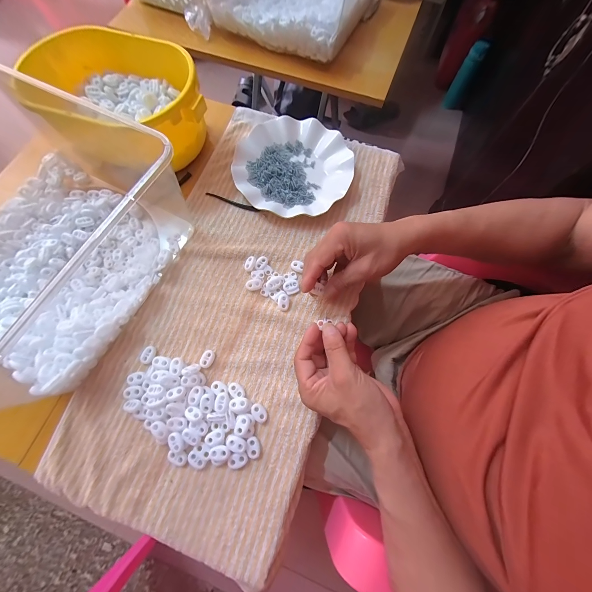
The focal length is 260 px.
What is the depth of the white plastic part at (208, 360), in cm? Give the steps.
Endpoints: (211, 350), (202, 368)
True span ≈ 2.6 cm
Span in the image = √((211 − 202)² + (368 − 350)²) = 20 px
Distance = focal length × true span / span in the image = 260 × 2.6 / 20 = 33.8 cm
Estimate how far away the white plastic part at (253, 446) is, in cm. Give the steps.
Endpoints: (253, 435), (253, 459)
True span ≈ 2.7 cm
Span in the image = 459 − 435 = 24 px
Distance = focal length × true span / span in the image = 260 × 2.7 / 24 = 29.2 cm
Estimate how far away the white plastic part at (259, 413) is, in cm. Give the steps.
Endpoints: (259, 403), (259, 423)
True span ≈ 2.3 cm
Span in the image = 423 − 403 = 20 px
Distance = focal length × true span / span in the image = 260 × 2.3 / 20 = 29.9 cm
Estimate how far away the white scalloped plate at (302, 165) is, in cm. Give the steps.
Endpoints: (231, 167), (354, 167)
True span ≈ 19.4 cm
Span in the image = 354 − 231 = 123 px
Distance = focal length × true span / span in the image = 260 × 19.4 / 123 = 41.0 cm
